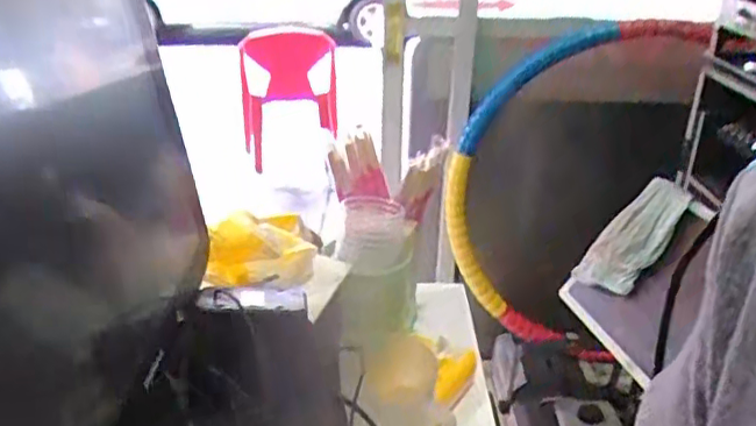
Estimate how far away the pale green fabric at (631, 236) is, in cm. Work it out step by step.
Edges: (675, 183), (593, 286)
True span ≈ 23.8 cm
Apparent span = √((675 - 593)² + (286 - 183)²) = 132 px
Focal length ≈ 680 px
Depth = focal length × true span / apparent span = 680 × 23.8 / 132 = 122.6 cm
